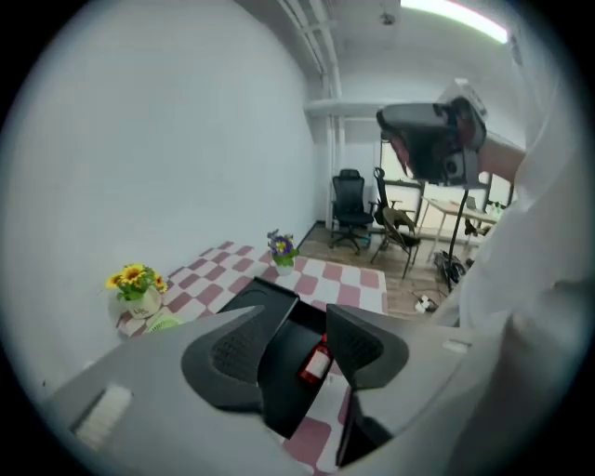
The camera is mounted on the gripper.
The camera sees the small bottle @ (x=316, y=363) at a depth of 22.9cm.
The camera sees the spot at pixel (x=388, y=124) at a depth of 11.8cm.
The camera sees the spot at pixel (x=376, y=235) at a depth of 241.4cm.
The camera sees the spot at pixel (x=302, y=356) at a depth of 25.0cm.
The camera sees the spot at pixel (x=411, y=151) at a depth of 13.1cm.
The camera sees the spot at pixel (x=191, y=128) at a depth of 46.6cm.
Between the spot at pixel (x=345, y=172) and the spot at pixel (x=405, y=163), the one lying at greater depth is the spot at pixel (x=345, y=172).
